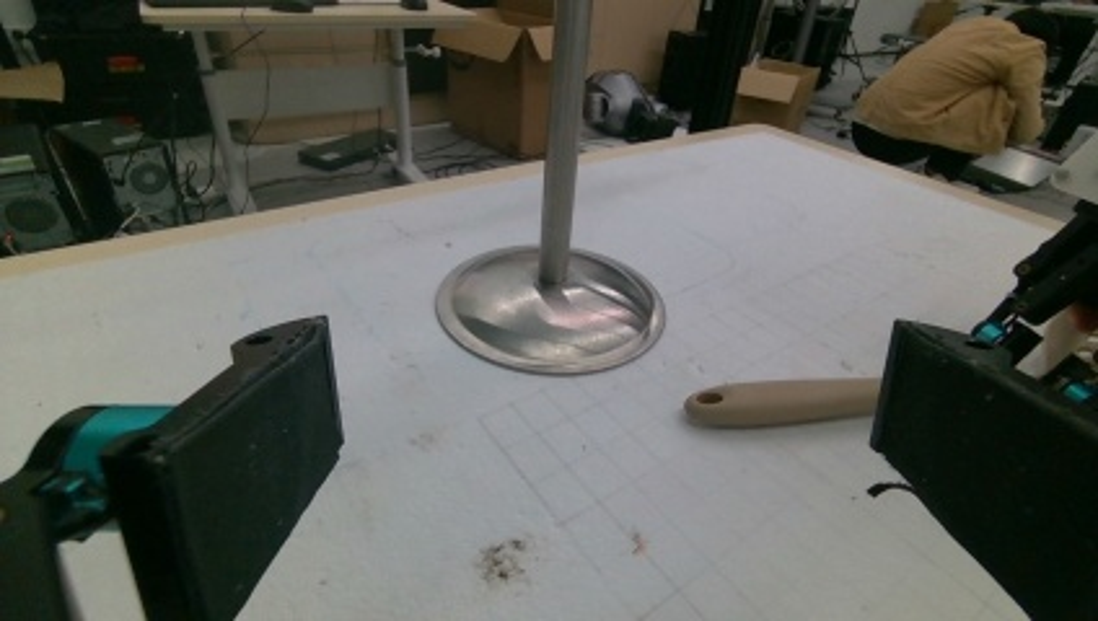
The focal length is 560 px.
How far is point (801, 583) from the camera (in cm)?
22.1
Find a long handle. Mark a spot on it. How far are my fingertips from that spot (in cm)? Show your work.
Where the fingertips would meet: pixel (597, 347), depth: about 11.4 cm
Long handle: pixel (765, 404), depth: about 28.2 cm
Ahead = object depth - fingertip depth = 28.2 - 11.4 = 16.8 cm
Right of the fingertips: about 9.9 cm
Down from the fingertips: about 4.0 cm
Distance = sqrt(ahead^2 + right^2 + down^2) = sqrt(16.8^2 + 9.9^2 + 4.0^2) = 19.9 cm
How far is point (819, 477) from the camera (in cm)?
26.6
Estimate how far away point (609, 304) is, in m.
0.370
